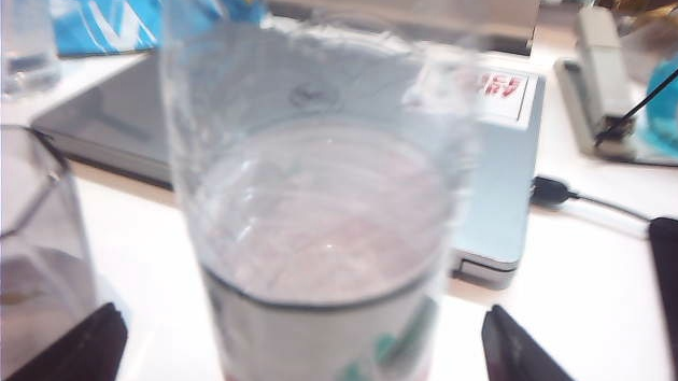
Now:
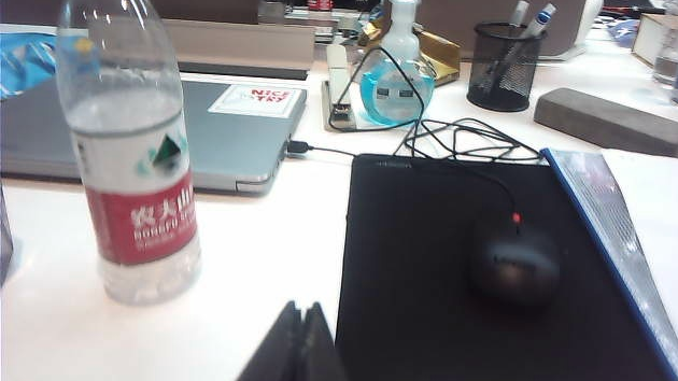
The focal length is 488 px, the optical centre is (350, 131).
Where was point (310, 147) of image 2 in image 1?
[571, 195]
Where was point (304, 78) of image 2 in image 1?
[527, 52]
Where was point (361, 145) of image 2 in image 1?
[647, 194]
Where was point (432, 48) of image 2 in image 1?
out of view
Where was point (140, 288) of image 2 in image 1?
out of view
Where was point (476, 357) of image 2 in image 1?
out of view
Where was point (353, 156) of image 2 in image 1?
[647, 222]
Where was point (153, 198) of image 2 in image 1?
out of view
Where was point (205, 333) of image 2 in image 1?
out of view
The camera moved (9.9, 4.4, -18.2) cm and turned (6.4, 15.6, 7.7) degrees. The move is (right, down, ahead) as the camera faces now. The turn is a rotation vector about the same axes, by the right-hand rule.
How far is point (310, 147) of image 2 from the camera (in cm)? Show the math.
Match in image 1: (571, 195)
Lens distortion: small
With the camera's turn undone = (571, 195) rotated by (-6.4, -15.6, -7.7) degrees = (437, 224)
Shift in x = 437 − 310 = 127 px
Pixels from centre = 437 − 350 = 87 px
Depth = (focal length × move right − pixels from centre × move ahead) / shift = (488 × 9.9 − 87 × (-18.2)) / 127 = (4831.2 − (-1583.4)) / 127 = 6414.6 / 127 = 50.5 cm
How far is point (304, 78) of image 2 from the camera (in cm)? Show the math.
Match in image 1: (527, 52)
Lens distortion: small
With the camera's turn undone = (527, 52) rotated by (-6.4, -15.6, -7.7) degrees = (378, 97)
Shift in x = 378 − 304 = 74 px
Pixels from centre = 378 − 350 = 28 px
Depth = (focal length × move right − pixels from centre × move ahead) / shift = (488 × 9.9 − 28 × (-18.2)) / 74 = (4831.2 − (-509.6)) / 74 = 5340.8 / 74 = 72.2 cm
